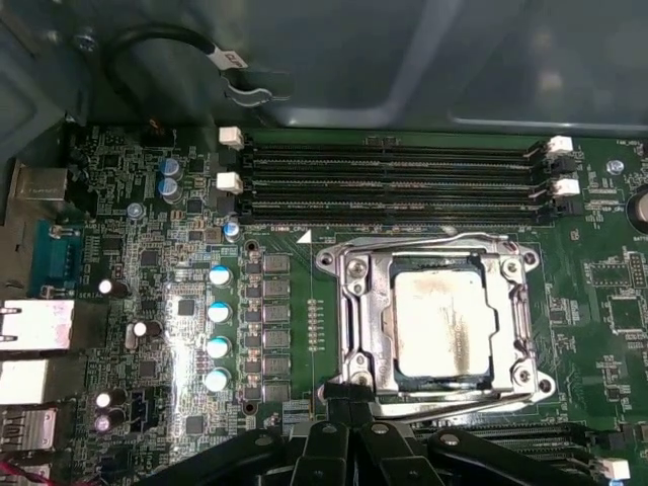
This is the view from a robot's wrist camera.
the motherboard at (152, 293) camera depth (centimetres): 16.8
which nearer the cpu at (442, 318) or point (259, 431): point (259, 431)
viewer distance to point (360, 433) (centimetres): 10.8
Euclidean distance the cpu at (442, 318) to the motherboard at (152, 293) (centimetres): 12.3
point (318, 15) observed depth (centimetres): 13.0
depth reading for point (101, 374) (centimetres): 16.0
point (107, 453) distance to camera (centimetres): 15.4
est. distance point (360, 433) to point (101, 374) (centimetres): 11.2
